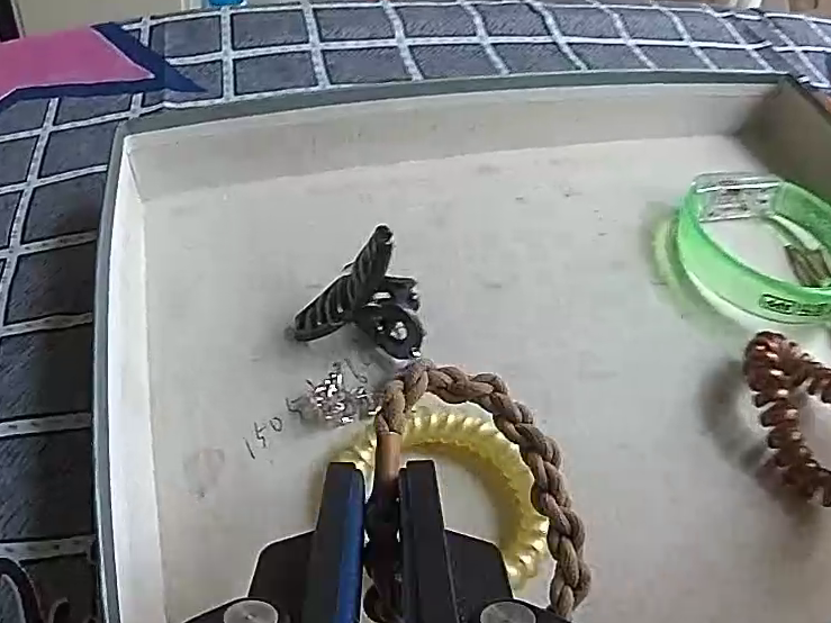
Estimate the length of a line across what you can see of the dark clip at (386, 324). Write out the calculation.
Physical span ≈ 3.1 cm
Edge pixels: (338, 280), (418, 353)
Apparent span = sqrt((418 - 338)^2 + (353 - 280)^2) = 108 px
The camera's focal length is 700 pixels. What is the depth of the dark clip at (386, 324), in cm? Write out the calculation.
Distance from the camera = focal length * physical span / apparent span = 700 * 3.1 / 108 = 20.1 cm
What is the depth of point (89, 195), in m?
0.252
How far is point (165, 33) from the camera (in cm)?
32.8
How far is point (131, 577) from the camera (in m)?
0.135
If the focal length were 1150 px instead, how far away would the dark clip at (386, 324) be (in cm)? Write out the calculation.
Distance from the camera = focal length * physical span / apparent span = 1150 * 3.1 / 108 = 33.0 cm
